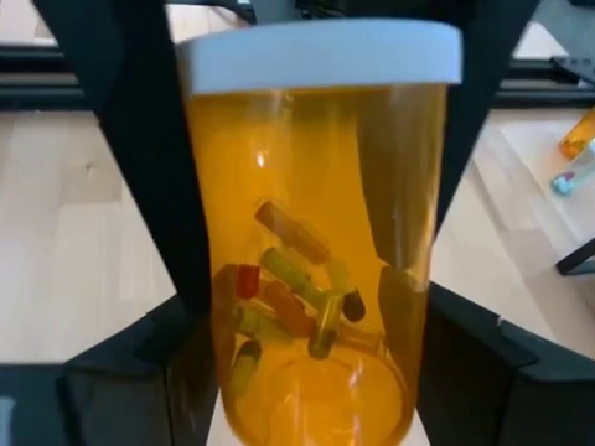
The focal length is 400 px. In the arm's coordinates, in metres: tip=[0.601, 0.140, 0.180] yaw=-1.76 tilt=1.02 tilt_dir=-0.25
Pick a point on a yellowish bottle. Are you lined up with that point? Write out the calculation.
Yellowish bottle: at (316, 94)
Going straight down, the gripper lands at: (308, 284)
Gap right in the image ≈ -0.012 m
Gap up in the image ≈ -0.007 m, ignoring height (the point only appears above the landing spot because of the viewpoint)
Image right, in the arm's axes = (cos(yaw), sin(yaw)) = (cos(-1.76), sin(-1.76)) = (-0.188, -0.982)
Image up, in the arm's axes = (-sin(yaw), cos(yaw)) = (0.982, -0.188)
Move = gap right · image right + gap up · image up = -0.012 · (-0.188, -0.982) + (-0.007) · (0.982, -0.188) = (-0.005, 0.013) m
Target = tip + move = (0.601, 0.140) + (-0.005, 0.013) = (0.596, 0.153) m
Distance to move = √((-0.005)² + 0.013²) = 0.014 m
Lined up (within 0.02 m)? 0.014 < 0.02, so yes
